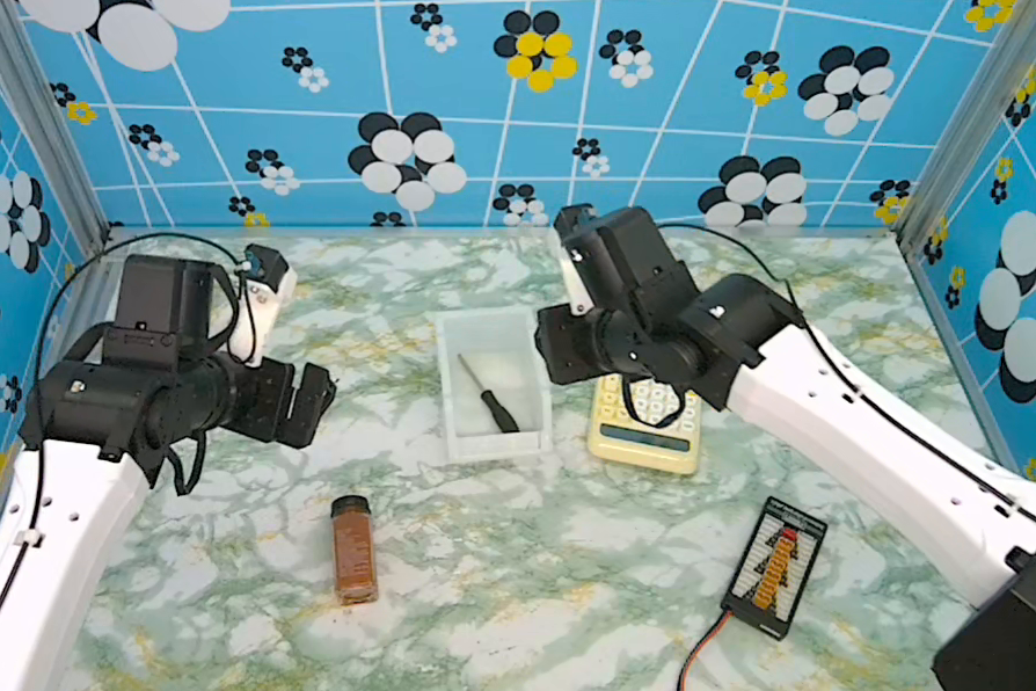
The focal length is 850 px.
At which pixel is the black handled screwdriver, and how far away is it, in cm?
(502, 417), 101.8 cm
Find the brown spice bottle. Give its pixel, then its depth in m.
(354, 525), 0.910 m
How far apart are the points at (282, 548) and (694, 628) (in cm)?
44.1
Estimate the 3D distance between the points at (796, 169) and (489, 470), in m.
0.616
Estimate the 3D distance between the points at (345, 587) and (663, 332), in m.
0.463
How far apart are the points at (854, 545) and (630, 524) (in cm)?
23.9
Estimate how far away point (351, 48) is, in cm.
105.3
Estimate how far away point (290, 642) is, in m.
0.864
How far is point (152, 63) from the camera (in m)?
1.058
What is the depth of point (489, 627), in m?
0.875
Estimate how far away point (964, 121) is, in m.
1.090
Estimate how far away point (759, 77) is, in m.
1.075
